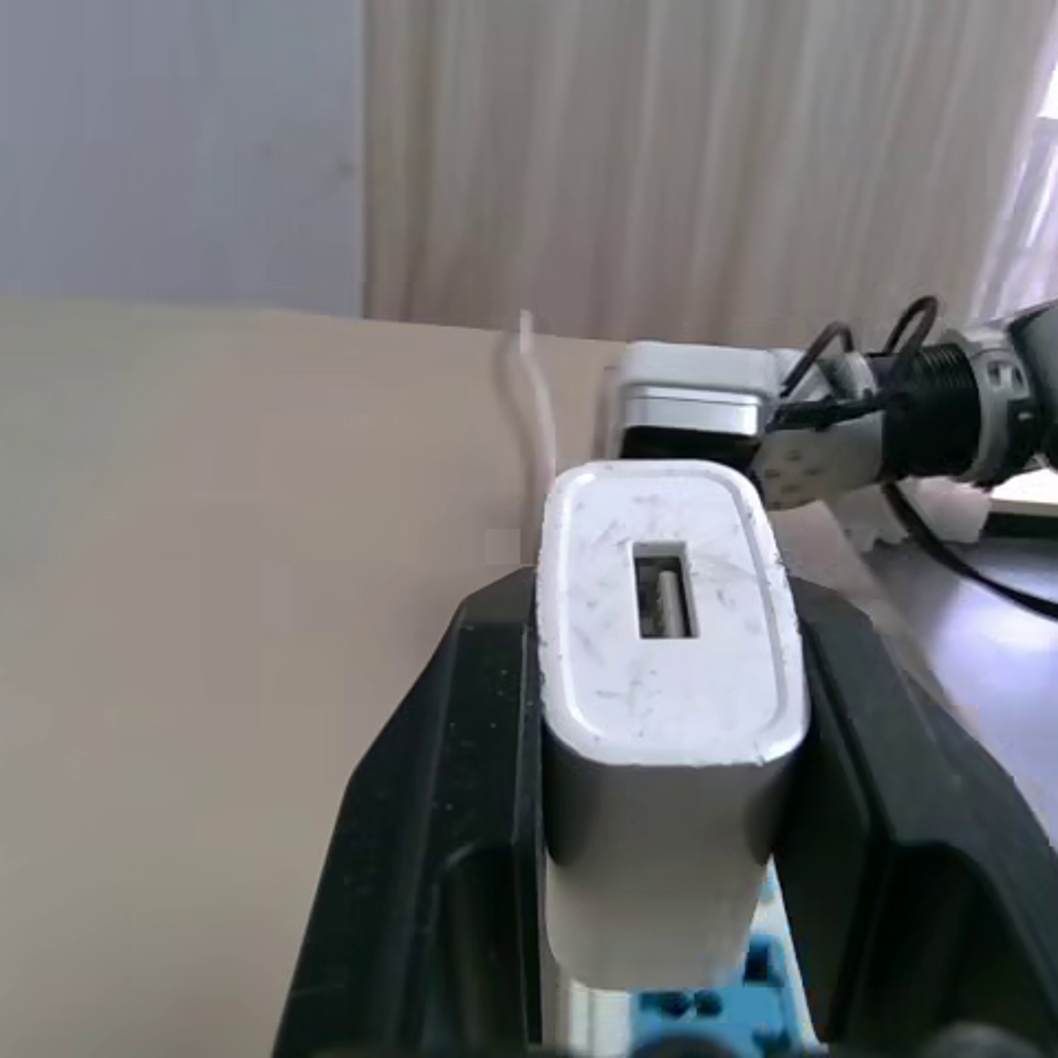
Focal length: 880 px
Operator: How long is the charger at (671, 728) please, in centimeters? Reply in plain English.
Robot: close to 5.7cm
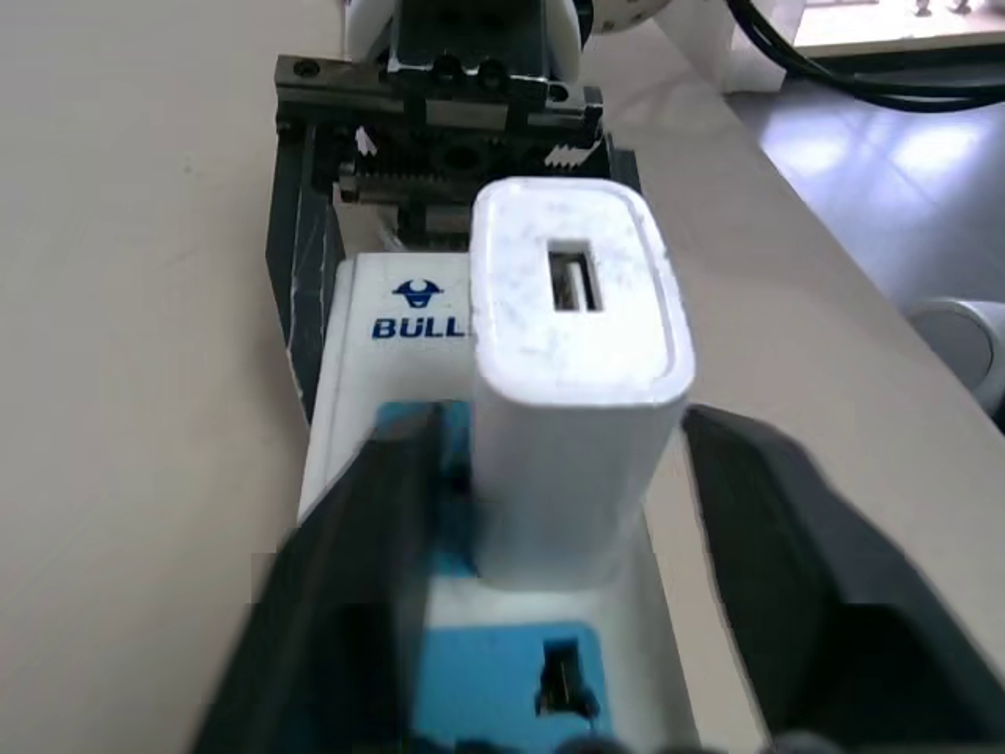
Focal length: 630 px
Operator: How long is the white charger at (580, 385) please, in centimeters? Reply in plain English.
Robot: close to 6.1cm
